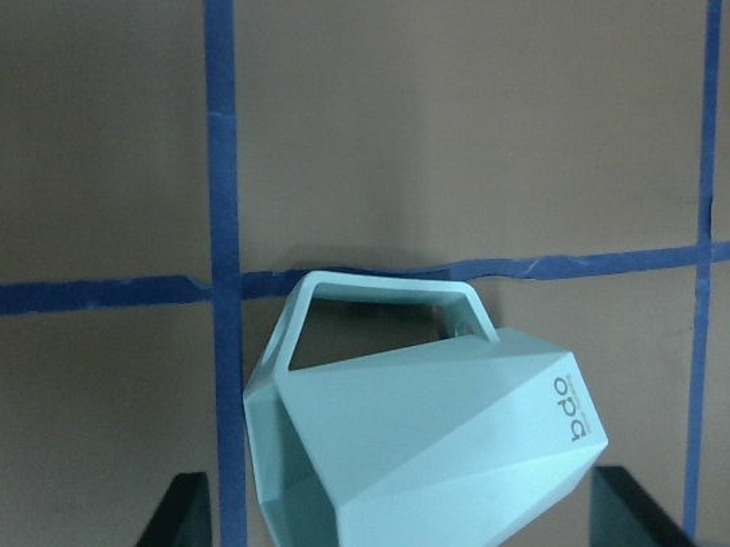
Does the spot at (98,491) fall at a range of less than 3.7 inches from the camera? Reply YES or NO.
NO

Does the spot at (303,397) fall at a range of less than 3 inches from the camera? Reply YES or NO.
NO

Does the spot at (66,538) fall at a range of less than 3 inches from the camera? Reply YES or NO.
NO

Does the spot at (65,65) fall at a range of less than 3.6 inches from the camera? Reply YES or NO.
NO

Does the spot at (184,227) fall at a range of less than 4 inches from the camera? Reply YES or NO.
NO

